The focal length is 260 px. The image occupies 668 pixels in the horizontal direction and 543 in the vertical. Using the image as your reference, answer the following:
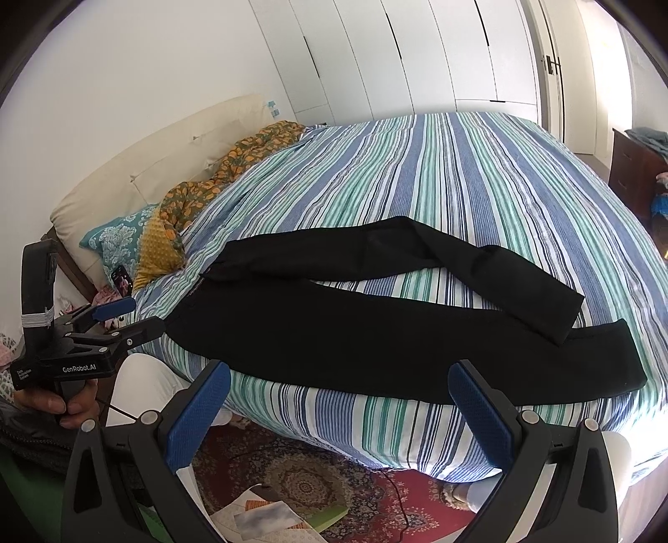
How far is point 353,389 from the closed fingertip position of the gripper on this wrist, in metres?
0.199

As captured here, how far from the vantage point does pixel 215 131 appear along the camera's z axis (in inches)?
47.35

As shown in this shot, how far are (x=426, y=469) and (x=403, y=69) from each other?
2.553 m

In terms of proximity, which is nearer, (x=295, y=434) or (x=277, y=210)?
(x=295, y=434)

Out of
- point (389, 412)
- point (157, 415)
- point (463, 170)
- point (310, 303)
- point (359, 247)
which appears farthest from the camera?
point (463, 170)

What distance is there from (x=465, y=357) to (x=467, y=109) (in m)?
2.355

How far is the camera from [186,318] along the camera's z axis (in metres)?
0.524

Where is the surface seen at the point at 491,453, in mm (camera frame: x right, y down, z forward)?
(55, 61, 66)

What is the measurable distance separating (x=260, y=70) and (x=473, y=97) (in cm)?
193.4

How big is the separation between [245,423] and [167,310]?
19.39 inches

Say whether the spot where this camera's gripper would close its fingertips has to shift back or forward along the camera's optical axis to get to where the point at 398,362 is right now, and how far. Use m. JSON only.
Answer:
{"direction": "forward", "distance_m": 0.186}

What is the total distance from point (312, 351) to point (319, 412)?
0.092m

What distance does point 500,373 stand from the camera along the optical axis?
0.254 m

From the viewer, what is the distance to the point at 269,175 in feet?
3.572

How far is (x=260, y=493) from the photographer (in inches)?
9.48

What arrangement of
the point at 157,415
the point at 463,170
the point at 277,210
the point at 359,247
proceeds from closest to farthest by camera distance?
1. the point at 157,415
2. the point at 359,247
3. the point at 463,170
4. the point at 277,210

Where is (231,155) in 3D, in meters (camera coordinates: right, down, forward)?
(-0.586, -0.716, 1.193)

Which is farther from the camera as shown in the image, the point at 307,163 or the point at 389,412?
the point at 307,163

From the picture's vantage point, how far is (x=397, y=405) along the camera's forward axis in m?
0.276

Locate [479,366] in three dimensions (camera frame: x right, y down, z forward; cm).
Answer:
(17.3, 9.8, 27.3)

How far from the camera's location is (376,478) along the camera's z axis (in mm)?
578

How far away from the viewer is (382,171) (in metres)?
0.811

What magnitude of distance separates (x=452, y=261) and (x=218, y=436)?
962 mm

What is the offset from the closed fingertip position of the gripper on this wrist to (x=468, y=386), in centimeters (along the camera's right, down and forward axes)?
(5.5, 0.7, -3.4)

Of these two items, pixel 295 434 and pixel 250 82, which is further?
pixel 250 82

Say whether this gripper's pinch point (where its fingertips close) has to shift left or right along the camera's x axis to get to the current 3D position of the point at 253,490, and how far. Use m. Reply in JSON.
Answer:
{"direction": "left", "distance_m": 0.113}

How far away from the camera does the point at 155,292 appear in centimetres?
71.1
